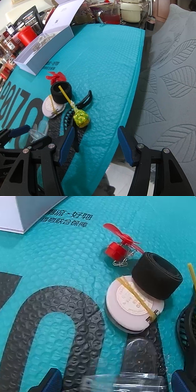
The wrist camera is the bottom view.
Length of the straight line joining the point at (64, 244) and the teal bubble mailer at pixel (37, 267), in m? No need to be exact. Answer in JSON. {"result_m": 0.04}
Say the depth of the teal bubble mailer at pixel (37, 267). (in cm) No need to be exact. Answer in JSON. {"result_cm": 16}
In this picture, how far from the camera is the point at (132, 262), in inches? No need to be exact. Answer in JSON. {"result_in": 7}
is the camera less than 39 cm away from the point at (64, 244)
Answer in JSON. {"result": true}
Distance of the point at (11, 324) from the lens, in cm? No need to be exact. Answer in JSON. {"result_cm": 13}
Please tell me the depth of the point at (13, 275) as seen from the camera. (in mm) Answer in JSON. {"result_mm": 152}
